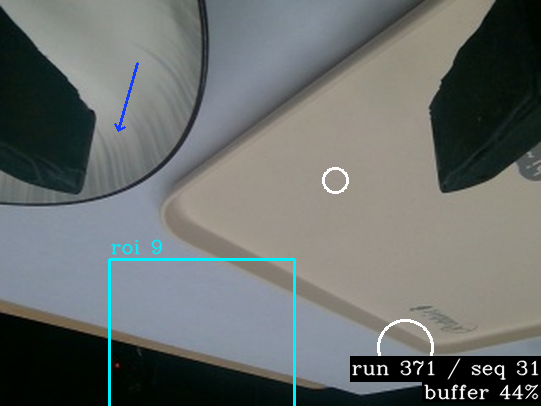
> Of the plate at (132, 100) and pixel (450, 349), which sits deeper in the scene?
pixel (450, 349)
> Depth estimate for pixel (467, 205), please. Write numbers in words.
twenty centimetres
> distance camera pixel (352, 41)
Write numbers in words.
fourteen centimetres
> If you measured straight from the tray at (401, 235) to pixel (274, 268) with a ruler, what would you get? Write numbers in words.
nine centimetres
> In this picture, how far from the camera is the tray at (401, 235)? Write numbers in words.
twenty-three centimetres
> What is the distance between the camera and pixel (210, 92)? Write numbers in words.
sixteen centimetres
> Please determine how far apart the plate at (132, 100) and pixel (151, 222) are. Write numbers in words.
ten centimetres
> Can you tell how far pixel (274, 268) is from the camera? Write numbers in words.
twenty-six centimetres
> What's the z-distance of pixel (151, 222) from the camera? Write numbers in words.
twenty-four centimetres
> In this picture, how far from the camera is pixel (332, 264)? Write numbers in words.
twenty-six centimetres
